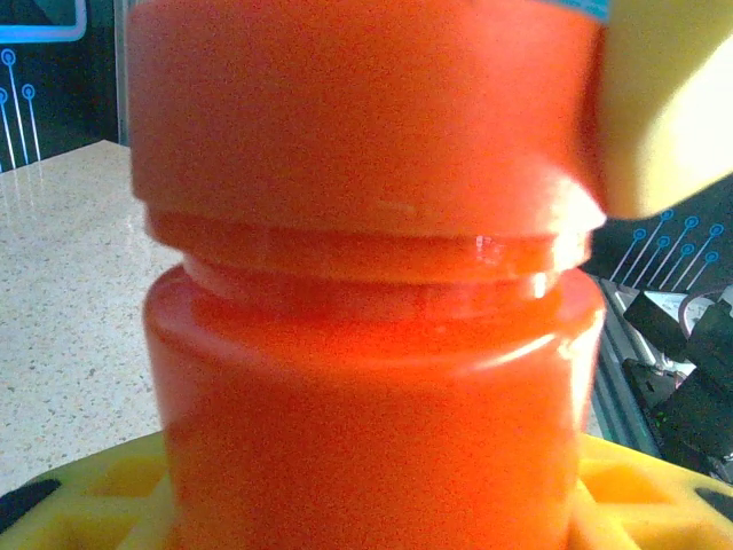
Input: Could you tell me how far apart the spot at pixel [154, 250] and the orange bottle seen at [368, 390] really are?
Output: 48.4 cm
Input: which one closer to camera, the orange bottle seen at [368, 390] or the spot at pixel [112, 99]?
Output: the orange bottle seen at [368, 390]
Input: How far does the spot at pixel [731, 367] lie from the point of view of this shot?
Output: 35.6 cm
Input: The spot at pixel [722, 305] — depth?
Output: 36.3 cm
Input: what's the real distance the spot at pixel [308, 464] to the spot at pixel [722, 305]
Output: 43.4 cm
